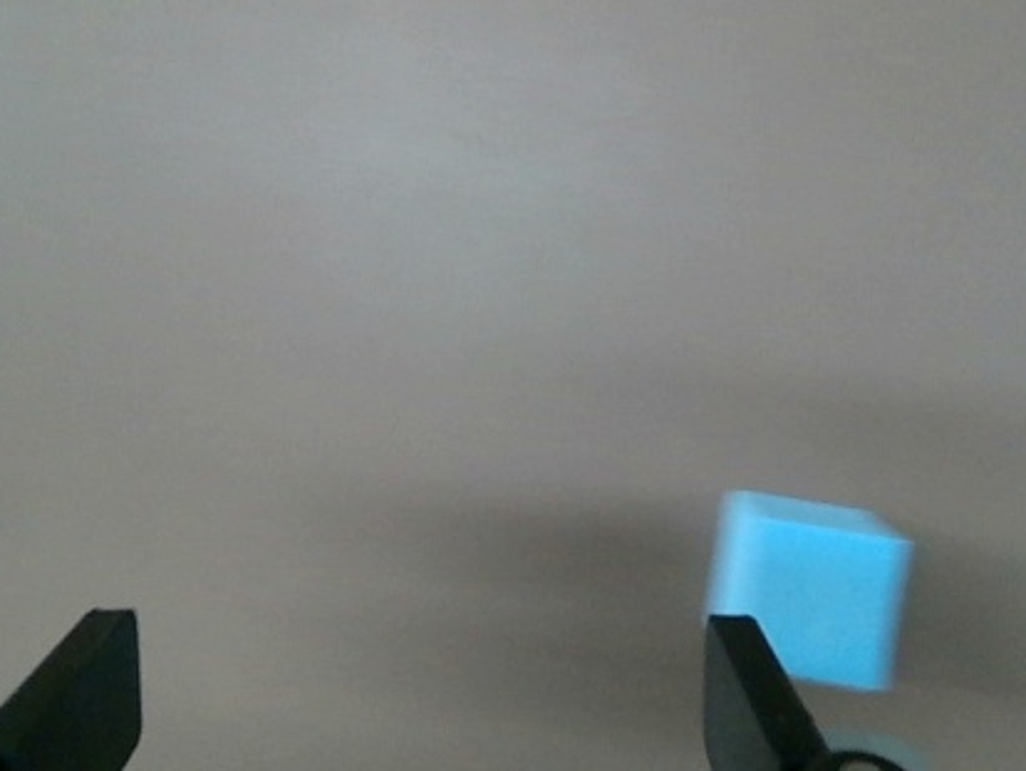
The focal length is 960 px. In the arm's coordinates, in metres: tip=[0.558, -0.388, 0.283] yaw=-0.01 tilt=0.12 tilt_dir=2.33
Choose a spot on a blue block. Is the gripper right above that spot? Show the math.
Blue block: at (816, 568)
Spot straight below the gripper: (518, 401)
Gap right in the image ≈ 0.122 m
Gap up in the image ≈ -0.062 m
Image right, in the arm's axes = (cos(yaw), sin(yaw)) = (cos(-0.01), sin(-0.01)) = (1.000, -0.010)
Image up, in the arm's axes = (-sin(yaw), cos(yaw)) = (0.010, 1.000)
Move = gap right * image right + gap up * image up = 0.122 * (1.000, -0.010) + (-0.062) * (0.010, 1.000) = (0.121, -0.063) m
New position = tip + move = (0.558, -0.388) + (0.121, -0.063) = (0.679, -0.451) m
Distance to move = sqrt(0.121^2 + (-0.063)^2) = 0.136 m
Lined up (within 0.02 m)? 0.136 >= 0.02, so no
